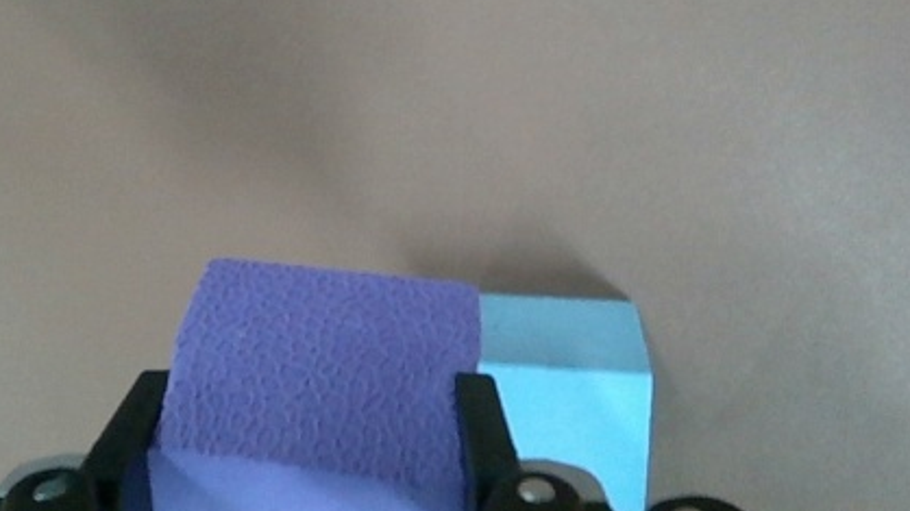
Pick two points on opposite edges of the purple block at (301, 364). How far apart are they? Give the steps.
Actual size ≈ 5.1 cm
Endpoints: (177, 347), (453, 387)
Size in the image = √((453 − 177)² + (387 − 347)²) = 279 px
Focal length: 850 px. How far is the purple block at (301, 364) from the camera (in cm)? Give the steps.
Distance from the camera = focal length × actual size ÷ size in the image = 850 × 5.1 ÷ 279 = 15.5 cm
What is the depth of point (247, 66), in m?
0.329
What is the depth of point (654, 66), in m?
0.297
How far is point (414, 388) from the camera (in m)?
0.151
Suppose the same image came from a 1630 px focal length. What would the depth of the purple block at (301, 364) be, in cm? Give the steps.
Distance from the camera = focal length × actual size ÷ size in the image = 1630 × 5.1 ÷ 279 = 29.8 cm
